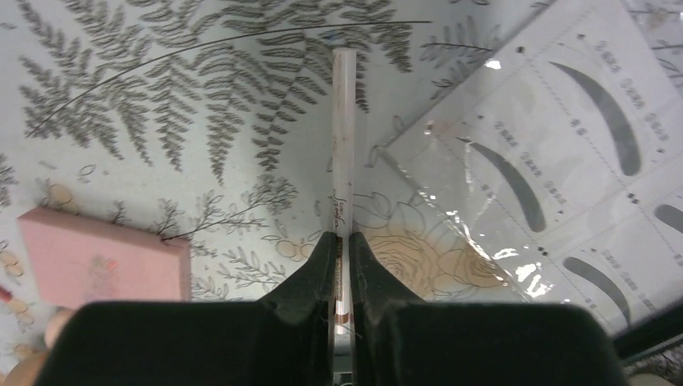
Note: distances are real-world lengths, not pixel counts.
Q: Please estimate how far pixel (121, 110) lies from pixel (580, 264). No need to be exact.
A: 8 in.
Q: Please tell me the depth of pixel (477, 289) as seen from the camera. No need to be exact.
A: 6 in.
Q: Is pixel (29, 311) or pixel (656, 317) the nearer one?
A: Pixel (656, 317).
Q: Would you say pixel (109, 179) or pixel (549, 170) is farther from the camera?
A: Pixel (109, 179).
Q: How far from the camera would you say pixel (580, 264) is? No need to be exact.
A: 6 in.
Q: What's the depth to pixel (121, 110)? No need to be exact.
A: 5 in.
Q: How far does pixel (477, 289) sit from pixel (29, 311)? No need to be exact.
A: 10 in.
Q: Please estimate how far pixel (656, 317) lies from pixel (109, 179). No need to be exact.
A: 10 in.
